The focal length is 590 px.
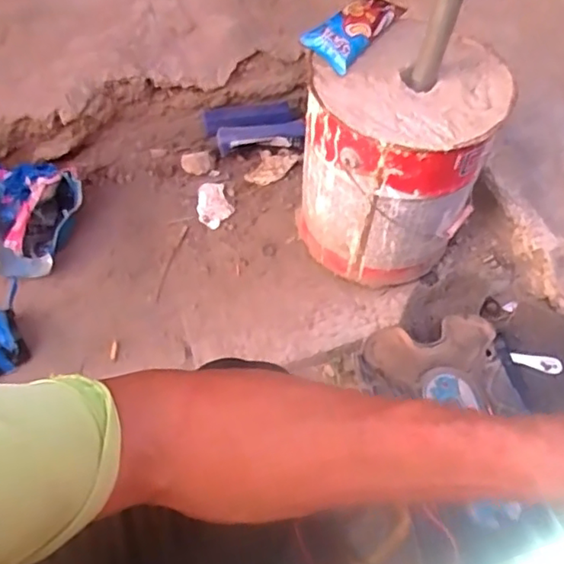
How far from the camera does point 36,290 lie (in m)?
1.069

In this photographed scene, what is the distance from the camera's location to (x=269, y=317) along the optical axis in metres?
1.042

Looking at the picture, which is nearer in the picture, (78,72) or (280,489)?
(280,489)

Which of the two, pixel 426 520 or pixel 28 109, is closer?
pixel 426 520

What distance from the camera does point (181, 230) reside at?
1.130 metres

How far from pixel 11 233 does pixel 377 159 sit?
644mm

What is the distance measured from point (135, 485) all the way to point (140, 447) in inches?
0.95

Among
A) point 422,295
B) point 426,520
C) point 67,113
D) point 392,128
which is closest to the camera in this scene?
point 426,520

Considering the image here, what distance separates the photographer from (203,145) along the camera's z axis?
3.977 feet

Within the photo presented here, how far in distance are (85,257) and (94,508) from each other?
2.823 feet

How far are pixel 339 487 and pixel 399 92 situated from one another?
603 millimetres

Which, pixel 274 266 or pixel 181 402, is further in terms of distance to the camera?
pixel 274 266

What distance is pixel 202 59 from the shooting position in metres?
1.253

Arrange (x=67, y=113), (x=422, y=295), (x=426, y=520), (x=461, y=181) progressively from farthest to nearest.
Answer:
(x=67, y=113) > (x=422, y=295) > (x=461, y=181) > (x=426, y=520)

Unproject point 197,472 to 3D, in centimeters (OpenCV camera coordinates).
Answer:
(-4.9, 11.0, 34.6)

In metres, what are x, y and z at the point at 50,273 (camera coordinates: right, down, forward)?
(-0.418, -0.016, 1.078)

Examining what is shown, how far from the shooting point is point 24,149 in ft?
3.743

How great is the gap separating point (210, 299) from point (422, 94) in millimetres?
514

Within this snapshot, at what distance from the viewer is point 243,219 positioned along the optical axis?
115.5 centimetres

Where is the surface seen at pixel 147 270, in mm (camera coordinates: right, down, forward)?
(-249, -23, 1098)

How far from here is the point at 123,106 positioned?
1173 millimetres

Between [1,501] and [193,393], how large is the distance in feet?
0.384

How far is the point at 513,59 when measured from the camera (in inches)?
46.75
